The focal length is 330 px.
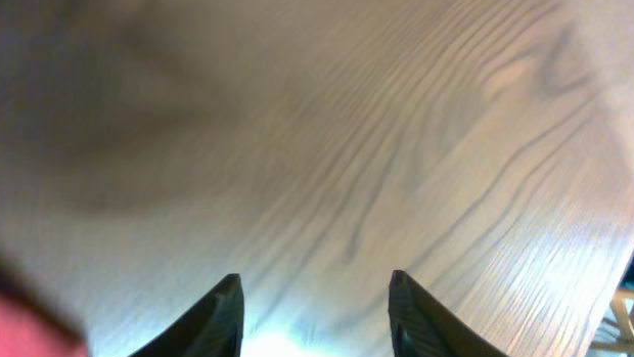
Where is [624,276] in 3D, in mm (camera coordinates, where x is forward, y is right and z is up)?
(376, 348, -111)

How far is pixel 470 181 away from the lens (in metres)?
0.265

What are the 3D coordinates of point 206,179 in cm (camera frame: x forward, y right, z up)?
(17.4, -5.8, -0.1)

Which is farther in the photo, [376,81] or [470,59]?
[470,59]

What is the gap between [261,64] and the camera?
0.190 metres

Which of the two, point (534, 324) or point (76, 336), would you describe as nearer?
point (76, 336)

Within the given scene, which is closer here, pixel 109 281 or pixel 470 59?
pixel 109 281

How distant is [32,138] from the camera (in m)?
0.142

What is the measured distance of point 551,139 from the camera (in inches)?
12.55

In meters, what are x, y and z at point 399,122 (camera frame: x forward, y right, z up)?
(0.234, 0.058, 0.040)

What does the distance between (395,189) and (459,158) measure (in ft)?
0.227

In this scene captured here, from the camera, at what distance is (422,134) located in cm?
24.3

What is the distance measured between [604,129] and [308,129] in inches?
14.29

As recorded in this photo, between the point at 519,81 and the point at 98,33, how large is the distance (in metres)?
0.322

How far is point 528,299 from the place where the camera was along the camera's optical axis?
0.964 ft

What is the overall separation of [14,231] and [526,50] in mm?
388

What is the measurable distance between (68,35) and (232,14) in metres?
0.079

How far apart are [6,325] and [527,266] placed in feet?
1.161

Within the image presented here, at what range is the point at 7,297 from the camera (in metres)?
0.136

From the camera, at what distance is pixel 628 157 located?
0.388 metres

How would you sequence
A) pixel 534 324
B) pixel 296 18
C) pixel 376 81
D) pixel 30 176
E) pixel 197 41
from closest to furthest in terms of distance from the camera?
pixel 30 176 → pixel 197 41 → pixel 296 18 → pixel 376 81 → pixel 534 324

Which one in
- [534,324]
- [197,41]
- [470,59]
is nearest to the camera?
[197,41]

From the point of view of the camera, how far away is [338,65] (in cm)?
21.3
